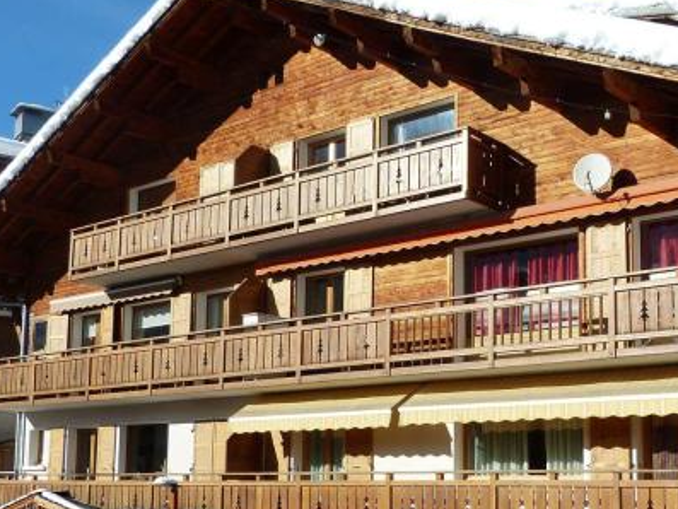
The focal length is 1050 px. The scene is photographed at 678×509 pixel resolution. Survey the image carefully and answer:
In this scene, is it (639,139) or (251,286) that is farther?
(251,286)

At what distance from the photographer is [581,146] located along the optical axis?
18.6m

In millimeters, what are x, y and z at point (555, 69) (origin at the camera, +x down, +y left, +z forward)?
(-3300, -3885, 18961)

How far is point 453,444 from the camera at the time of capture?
18779 mm

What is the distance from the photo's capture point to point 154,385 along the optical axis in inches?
907

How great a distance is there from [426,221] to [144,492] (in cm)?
818

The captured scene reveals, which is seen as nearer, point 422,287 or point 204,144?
point 422,287

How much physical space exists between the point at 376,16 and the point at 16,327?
21137 millimetres

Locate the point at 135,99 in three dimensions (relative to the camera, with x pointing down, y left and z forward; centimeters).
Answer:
(-365, 482, 2605)

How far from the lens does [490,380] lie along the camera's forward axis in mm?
18055

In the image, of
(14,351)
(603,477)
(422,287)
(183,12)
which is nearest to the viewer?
(603,477)

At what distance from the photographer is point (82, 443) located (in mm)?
26397

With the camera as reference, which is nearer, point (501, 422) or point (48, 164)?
point (501, 422)

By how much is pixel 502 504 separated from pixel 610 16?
28.1 ft

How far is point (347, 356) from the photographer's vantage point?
19.5 m

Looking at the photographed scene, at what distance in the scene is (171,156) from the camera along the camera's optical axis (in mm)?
26062

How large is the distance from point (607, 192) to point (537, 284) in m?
2.11

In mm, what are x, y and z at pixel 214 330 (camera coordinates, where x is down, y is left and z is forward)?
(1627, 2635, 22539)

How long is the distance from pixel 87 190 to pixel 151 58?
183 inches

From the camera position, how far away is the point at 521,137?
64.0 feet

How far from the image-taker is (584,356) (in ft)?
53.2

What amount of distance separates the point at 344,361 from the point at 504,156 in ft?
15.7

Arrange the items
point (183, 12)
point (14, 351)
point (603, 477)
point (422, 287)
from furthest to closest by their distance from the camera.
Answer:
point (14, 351) > point (183, 12) > point (422, 287) > point (603, 477)
